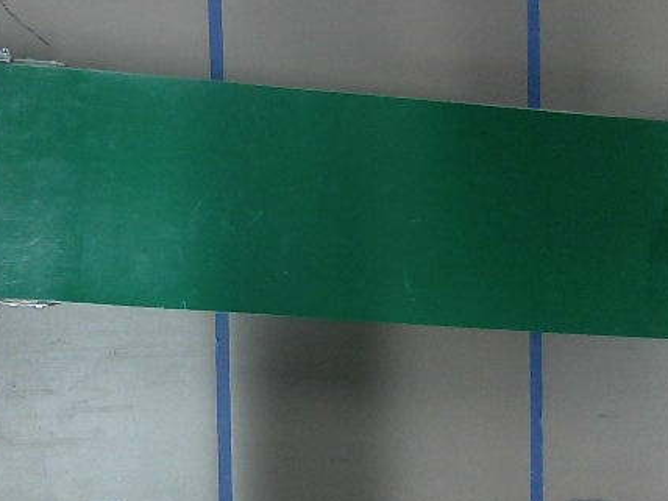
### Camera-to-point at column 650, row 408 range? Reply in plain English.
Somewhere near 58.6 cm.

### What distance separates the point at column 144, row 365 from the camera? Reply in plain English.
About 52.7 cm from the camera.

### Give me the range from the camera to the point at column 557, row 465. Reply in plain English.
I'd estimate 57.5 cm.

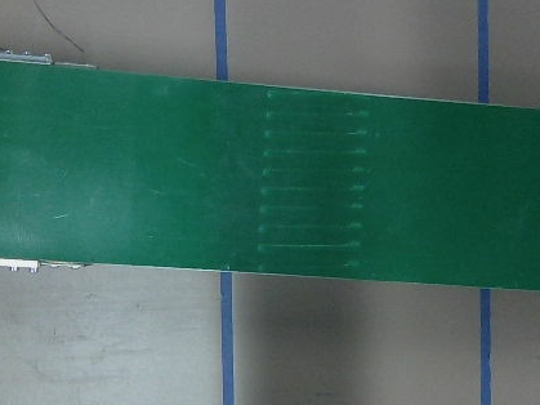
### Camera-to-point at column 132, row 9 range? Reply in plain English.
Somewhere near 53.9 cm.

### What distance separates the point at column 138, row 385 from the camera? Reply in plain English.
About 53.1 cm from the camera.

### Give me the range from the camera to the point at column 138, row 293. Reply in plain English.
I'd estimate 53.3 cm.

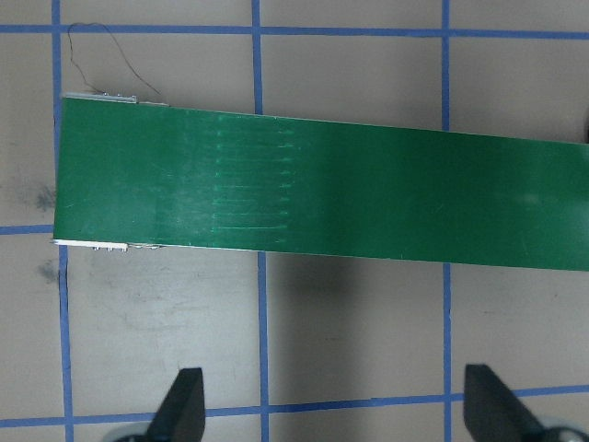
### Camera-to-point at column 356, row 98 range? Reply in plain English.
Somewhere near 54.6 cm.

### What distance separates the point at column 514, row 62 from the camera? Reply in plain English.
About 56.3 cm from the camera.

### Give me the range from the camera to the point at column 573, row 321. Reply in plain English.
I'd estimate 57.7 cm.

